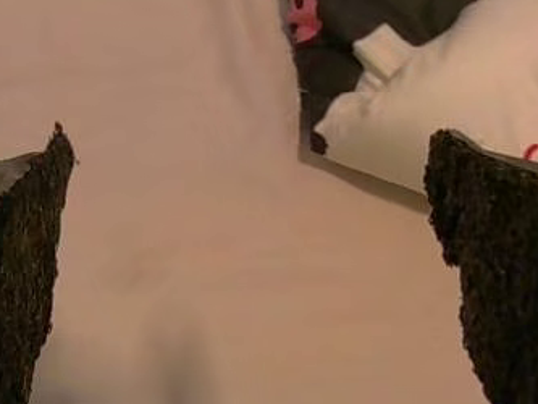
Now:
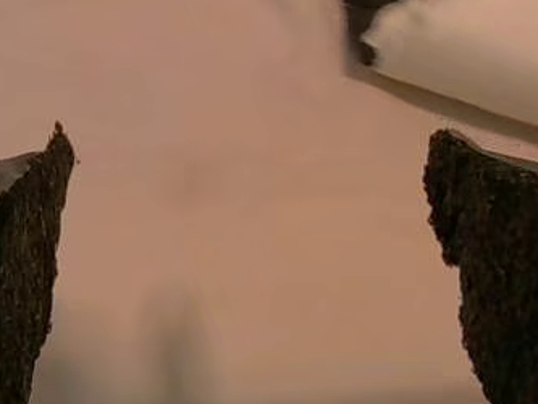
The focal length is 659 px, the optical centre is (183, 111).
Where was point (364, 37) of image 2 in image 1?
[318, 127]
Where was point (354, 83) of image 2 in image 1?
[310, 170]
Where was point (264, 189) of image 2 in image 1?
[212, 277]
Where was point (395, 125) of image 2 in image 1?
[347, 213]
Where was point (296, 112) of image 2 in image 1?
[249, 197]
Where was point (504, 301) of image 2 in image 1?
on the gripper
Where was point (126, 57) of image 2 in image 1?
[83, 138]
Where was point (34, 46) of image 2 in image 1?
out of view
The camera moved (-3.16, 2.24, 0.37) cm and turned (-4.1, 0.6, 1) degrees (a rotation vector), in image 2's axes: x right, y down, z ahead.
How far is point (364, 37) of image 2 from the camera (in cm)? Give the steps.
Same point in image 1: (318, 127)
Lens distortion: small
Corrected for the turn = (318, 127) rotated by (4.1, -0.6, -1) degrees = (311, 78)
Parallax in x = 311 - 364 = -53 px
Pixels from centre = 311 - 183 = 128 px
Depth = (focal length · move right - pixels from centre · move ahead) / parallax = (659 · (-3.16) - 128 · 0.37) / (-53) = (-2082.44 - 47.36) / (-53) = -2129.8 / (-53) = 40.2 cm
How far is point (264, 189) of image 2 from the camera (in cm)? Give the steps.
Same point in image 1: (212, 277)
Lens distortion: small
Corrected for the turn = (212, 277) rotated by (4.1, -0.6, -1) degrees = (207, 227)
Parallax in x = 207 - 264 = -57 px
Pixels from centre = 207 - 183 = 24 px
Depth = (focal length · move right - pixels from centre · move ahead) / parallax = (659 · (-3.16) - 24 · 0.37) / (-57) = (-2082.44 - 8.88) / (-57) = -2091.32 / (-57) = 36.7 cm
